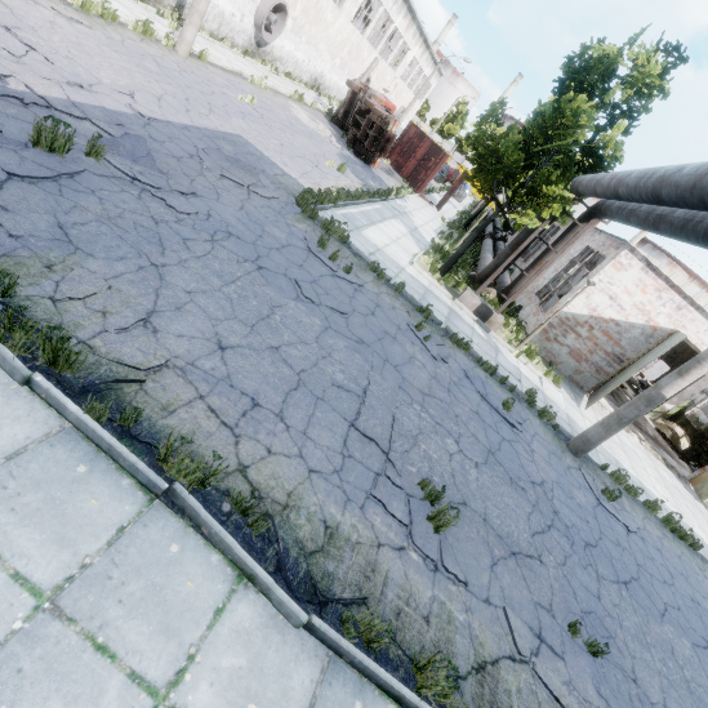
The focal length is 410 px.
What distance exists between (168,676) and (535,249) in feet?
101

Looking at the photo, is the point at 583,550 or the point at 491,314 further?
the point at 491,314

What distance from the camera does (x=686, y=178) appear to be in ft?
16.4

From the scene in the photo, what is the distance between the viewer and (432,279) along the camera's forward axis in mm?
14152

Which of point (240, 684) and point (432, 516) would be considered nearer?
point (240, 684)

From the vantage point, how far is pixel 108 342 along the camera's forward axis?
444 centimetres

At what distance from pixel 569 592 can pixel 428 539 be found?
298 cm

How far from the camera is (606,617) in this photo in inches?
260

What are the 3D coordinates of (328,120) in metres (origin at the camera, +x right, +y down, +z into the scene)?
(-1.69, -15.29, 26.67)

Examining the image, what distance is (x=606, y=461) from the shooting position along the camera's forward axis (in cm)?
1236

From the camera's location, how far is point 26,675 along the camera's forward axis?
249 centimetres

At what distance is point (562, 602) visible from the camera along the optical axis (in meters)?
6.16

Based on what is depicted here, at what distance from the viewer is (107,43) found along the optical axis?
1096 centimetres

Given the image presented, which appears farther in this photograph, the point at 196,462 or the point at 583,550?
the point at 583,550

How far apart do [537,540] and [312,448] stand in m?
4.40

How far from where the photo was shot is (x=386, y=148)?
23.2 metres

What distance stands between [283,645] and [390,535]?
1.86 m

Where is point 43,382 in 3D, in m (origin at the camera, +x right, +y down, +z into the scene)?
(-2.66, 0.24, 3.58)

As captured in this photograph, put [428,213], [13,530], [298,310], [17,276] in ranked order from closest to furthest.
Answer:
[13,530] → [17,276] → [298,310] → [428,213]

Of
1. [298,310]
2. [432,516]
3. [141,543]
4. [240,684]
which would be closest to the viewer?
[240,684]

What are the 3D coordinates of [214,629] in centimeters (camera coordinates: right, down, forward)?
(-107, 211, 323)

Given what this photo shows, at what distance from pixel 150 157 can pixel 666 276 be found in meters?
16.5

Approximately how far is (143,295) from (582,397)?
16138 mm
